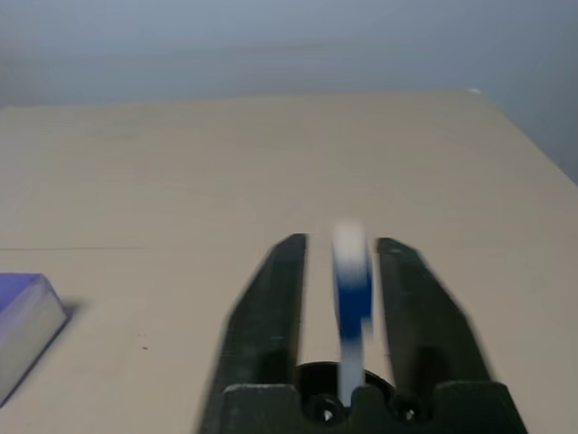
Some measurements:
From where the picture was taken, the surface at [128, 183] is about 25.7 inches away.
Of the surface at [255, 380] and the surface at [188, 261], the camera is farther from the surface at [188, 261].
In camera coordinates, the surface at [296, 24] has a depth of 47.9 inches.
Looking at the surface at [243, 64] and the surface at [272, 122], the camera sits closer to the surface at [272, 122].
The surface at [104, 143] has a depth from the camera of 32.5 inches.
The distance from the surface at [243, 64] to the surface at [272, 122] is 21.4 inches.
